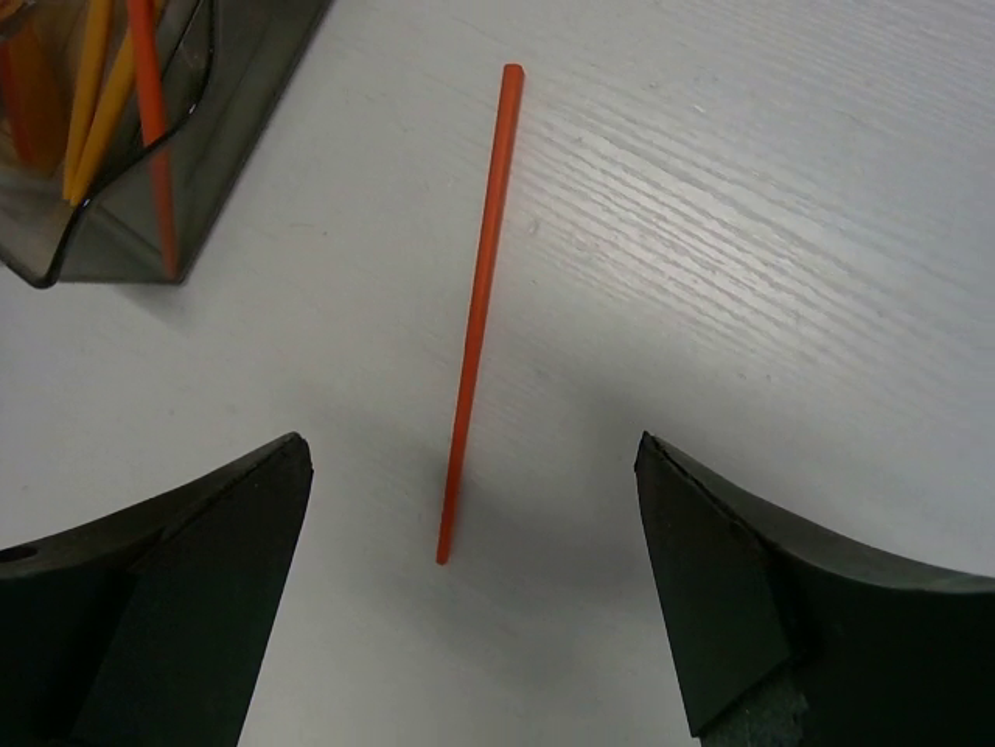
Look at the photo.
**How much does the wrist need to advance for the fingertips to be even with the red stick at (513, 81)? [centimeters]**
13.8 cm.

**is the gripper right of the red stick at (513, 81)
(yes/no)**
No.

